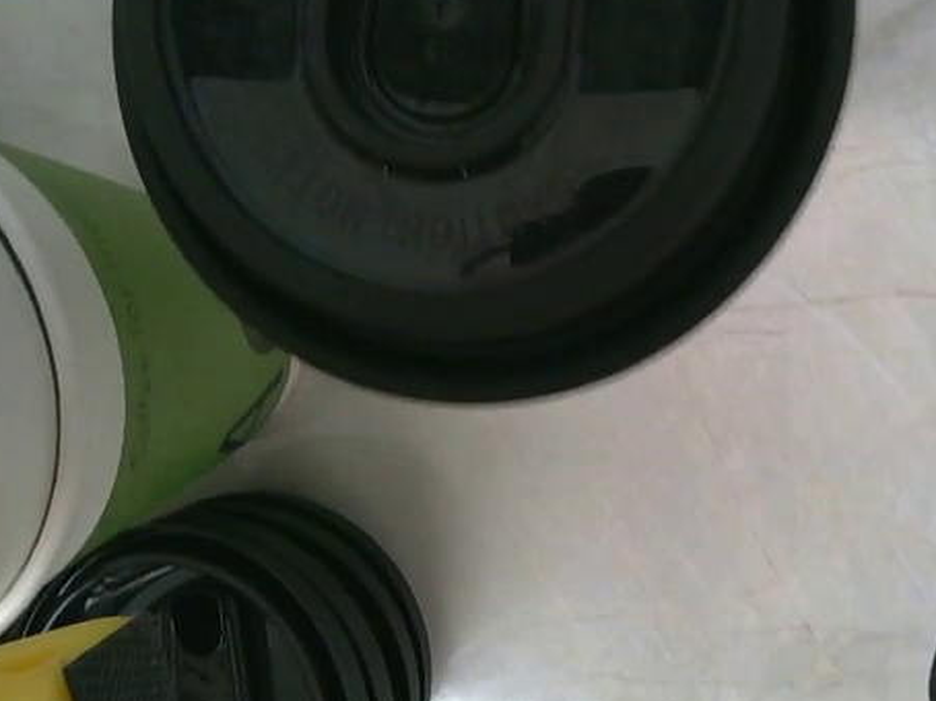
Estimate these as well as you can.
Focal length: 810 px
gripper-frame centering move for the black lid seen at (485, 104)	0.3 in left; 2.3 in up.
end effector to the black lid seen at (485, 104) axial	0.8 in.
